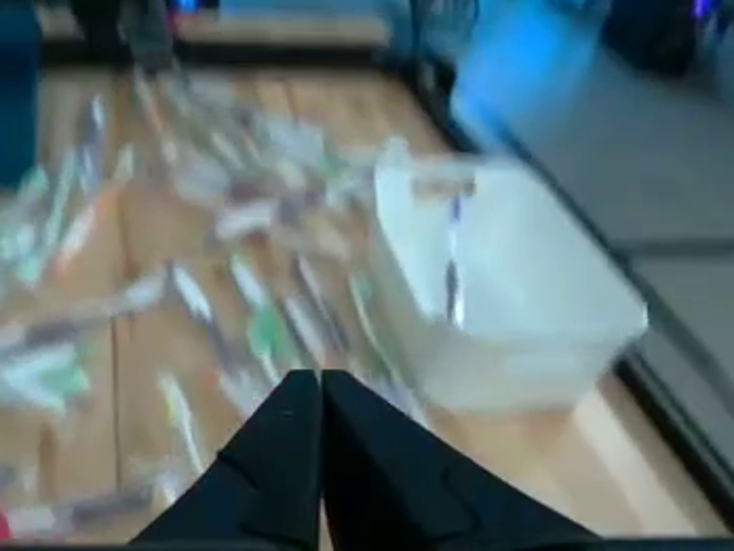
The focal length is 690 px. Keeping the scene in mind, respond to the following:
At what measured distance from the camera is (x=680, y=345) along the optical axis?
1.930 metres

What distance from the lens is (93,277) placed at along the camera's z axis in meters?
0.493

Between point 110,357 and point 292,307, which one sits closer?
point 110,357

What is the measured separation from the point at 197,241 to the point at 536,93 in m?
2.755

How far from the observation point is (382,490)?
0.230 ft

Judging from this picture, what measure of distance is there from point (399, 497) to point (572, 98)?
10.608 ft

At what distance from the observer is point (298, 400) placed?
93 mm

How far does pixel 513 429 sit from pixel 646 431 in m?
0.095

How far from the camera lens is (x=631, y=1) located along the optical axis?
3.389 m

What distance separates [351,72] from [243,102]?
0.172 metres

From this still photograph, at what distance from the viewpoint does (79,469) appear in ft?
1.218

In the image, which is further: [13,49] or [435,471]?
[13,49]

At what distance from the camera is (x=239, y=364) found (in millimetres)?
458

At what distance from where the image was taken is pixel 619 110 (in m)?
3.066

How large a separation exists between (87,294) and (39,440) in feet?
0.429

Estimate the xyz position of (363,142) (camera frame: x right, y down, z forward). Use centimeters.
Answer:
(-0.6, -14.0, 73.5)

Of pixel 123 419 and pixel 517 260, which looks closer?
pixel 123 419

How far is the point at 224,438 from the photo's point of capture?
1.345 feet

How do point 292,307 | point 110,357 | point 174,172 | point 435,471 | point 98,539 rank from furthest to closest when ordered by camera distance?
1. point 174,172
2. point 292,307
3. point 110,357
4. point 98,539
5. point 435,471

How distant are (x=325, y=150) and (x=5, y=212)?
12.18 inches

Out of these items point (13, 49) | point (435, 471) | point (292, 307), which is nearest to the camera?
point (435, 471)

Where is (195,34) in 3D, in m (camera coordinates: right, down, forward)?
(-0.212, -0.295, 0.826)

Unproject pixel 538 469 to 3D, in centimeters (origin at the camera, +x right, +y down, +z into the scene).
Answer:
(10.5, 12.1, 44.7)
